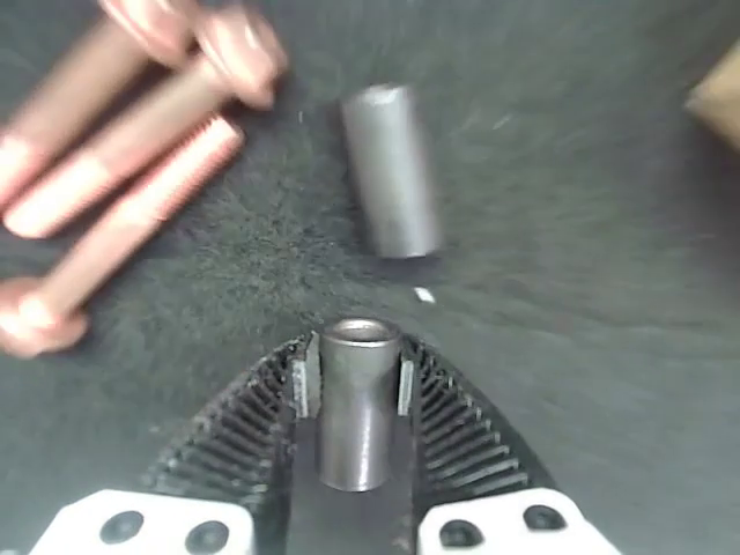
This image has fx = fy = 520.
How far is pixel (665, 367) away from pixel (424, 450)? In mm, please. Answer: I'd say 95 mm.
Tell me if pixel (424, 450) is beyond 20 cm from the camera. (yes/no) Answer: No
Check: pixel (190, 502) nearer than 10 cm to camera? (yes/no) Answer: Yes
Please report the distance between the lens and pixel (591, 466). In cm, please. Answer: I'd estimate 16.8 cm.
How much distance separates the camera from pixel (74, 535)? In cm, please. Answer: It's about 7.1 cm away.
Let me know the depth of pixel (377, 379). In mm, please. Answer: About 121 mm.
